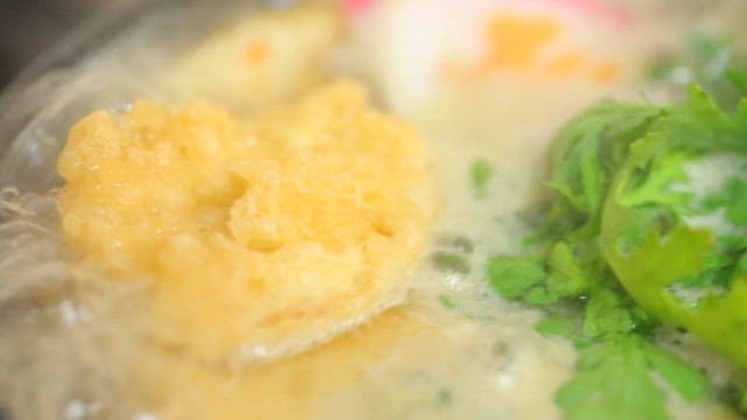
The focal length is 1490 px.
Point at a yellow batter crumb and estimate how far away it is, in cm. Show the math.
Position in the image: (251, 218)
Edges: (58, 204), (426, 225)
Span in the image = √((426 − 58)² + (225 − 204)²) = 369 px
Physical span ≈ 5.0 cm
Distance = focal length × physical span / span in the image = 1490 × 5.0 / 369 = 20.2 cm
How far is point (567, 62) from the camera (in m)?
0.253
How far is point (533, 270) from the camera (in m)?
0.208
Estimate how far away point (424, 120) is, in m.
0.241
